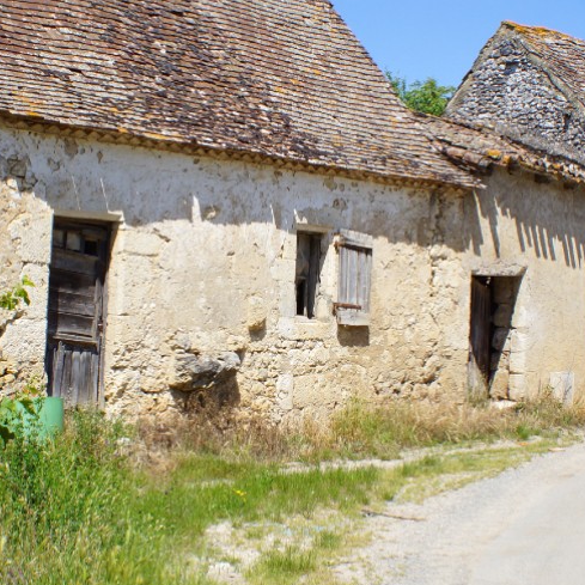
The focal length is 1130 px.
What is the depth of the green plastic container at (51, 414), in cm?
952.3
